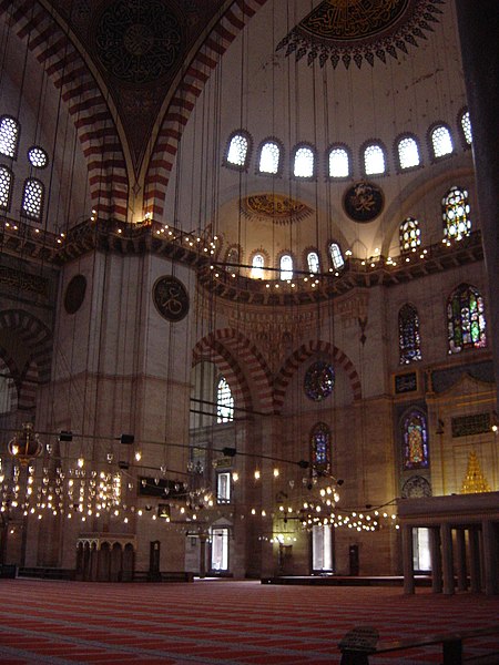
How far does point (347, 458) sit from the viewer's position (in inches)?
837

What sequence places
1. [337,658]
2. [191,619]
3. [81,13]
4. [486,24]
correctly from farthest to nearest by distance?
[81,13], [191,619], [337,658], [486,24]

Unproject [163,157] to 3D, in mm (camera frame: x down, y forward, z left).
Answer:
(-4468, 18625, 2198)

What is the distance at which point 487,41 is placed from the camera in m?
2.18

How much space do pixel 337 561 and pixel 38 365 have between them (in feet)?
32.4

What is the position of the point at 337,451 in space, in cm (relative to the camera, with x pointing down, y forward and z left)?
(354, 2164, -262)

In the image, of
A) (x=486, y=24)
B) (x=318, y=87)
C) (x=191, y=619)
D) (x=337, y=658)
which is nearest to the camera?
(x=486, y=24)

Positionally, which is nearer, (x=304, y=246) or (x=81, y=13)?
(x=81, y=13)

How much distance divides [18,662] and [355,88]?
1919 cm

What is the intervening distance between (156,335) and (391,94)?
9.66 metres

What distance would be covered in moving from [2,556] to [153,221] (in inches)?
426

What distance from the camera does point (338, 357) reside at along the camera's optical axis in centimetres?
2186

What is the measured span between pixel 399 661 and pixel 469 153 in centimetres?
1765

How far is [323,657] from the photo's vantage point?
4387mm

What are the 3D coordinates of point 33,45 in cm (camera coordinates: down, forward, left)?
(-683, 1736, 514)

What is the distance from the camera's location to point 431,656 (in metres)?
4.64

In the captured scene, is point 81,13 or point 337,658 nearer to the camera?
point 337,658

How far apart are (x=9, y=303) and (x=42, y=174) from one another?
12.3 feet

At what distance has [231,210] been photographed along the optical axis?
22750 mm

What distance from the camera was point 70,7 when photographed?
16953 mm

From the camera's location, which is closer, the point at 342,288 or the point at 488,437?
the point at 488,437

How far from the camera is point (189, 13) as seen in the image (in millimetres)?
17188

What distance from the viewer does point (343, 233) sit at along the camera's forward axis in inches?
875
